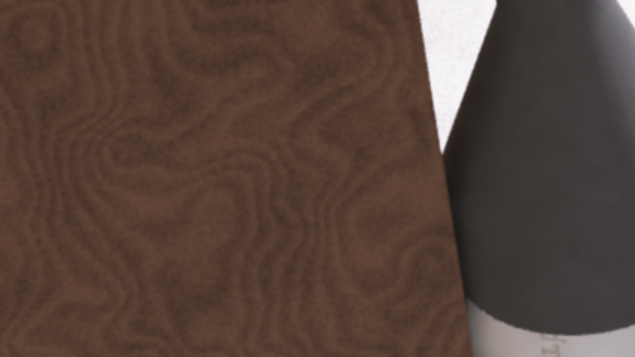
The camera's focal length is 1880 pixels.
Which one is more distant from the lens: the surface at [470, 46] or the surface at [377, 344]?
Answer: The surface at [470, 46].
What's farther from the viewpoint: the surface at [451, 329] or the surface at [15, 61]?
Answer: The surface at [451, 329].
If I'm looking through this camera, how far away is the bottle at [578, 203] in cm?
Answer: Roughly 50.7 centimetres.
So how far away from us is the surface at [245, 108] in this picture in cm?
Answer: Roughly 49.1 centimetres.
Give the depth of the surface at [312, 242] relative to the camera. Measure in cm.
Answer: Roughly 52.0 centimetres.
